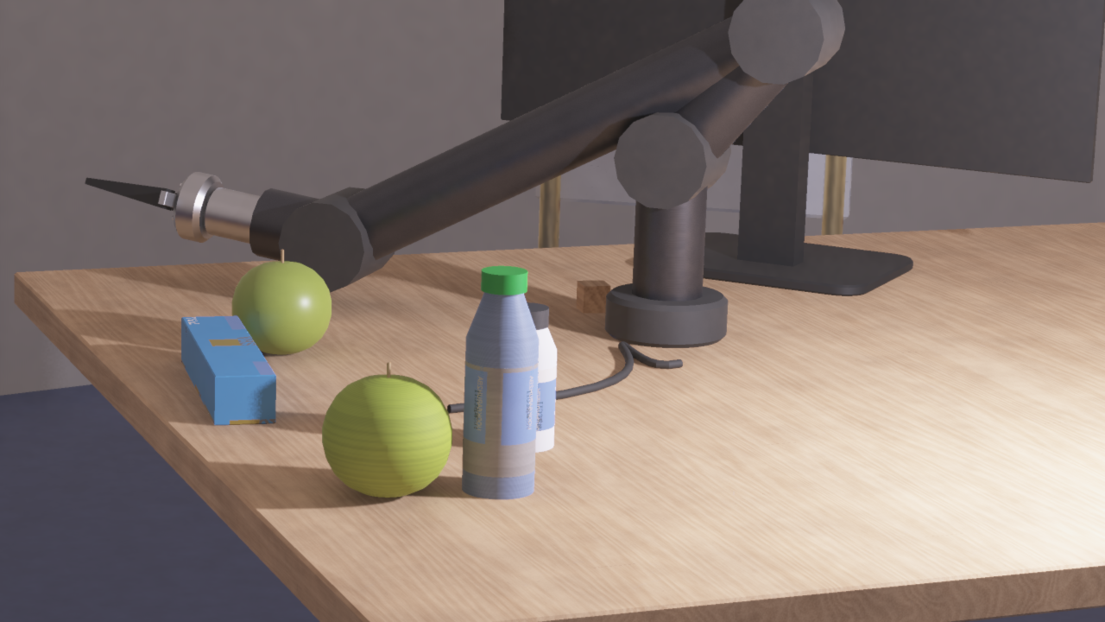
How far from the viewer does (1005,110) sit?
2.46 metres

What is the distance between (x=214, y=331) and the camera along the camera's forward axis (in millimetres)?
2107

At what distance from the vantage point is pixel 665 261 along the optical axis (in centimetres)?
226.2

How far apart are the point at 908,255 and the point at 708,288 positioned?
16.15 inches

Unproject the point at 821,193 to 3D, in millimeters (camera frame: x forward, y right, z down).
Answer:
(3701, 355, -154)

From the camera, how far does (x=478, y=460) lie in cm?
182.2

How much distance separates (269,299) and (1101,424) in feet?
2.08

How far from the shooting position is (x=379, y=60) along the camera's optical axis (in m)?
5.60

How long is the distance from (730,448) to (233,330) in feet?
1.32

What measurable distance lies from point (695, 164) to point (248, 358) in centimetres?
41.7

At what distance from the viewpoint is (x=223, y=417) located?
1979mm

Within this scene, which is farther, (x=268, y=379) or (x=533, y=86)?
(x=533, y=86)

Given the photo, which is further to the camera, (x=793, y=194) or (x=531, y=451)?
(x=793, y=194)

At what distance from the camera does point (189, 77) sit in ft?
17.61

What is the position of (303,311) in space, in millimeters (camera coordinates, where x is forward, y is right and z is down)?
(2160, -192, 0)

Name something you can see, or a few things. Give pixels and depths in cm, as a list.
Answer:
- box (228, 371): 198.8 cm

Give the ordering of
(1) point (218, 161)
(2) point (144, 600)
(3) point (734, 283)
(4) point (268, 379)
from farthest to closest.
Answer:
(1) point (218, 161)
(2) point (144, 600)
(3) point (734, 283)
(4) point (268, 379)

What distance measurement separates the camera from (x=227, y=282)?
8.025 ft
